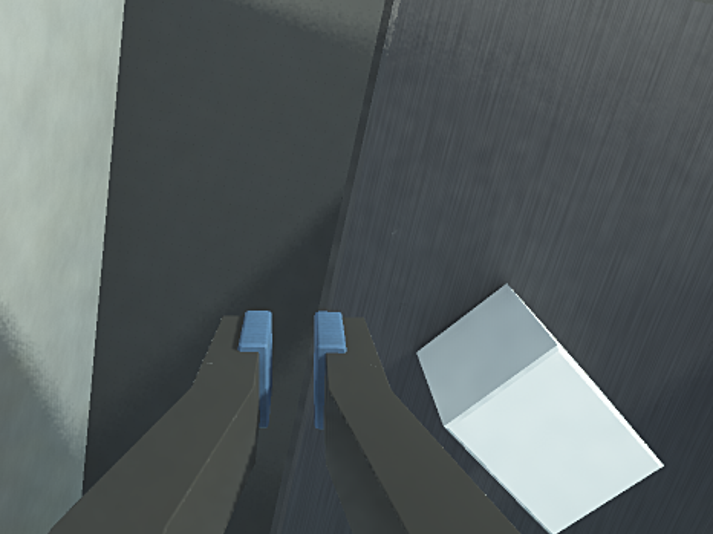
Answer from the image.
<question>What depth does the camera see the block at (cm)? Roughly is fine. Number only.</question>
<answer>21</answer>
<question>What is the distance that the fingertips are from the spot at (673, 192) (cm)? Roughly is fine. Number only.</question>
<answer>18</answer>
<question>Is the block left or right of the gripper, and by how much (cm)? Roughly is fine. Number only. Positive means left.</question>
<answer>-8</answer>
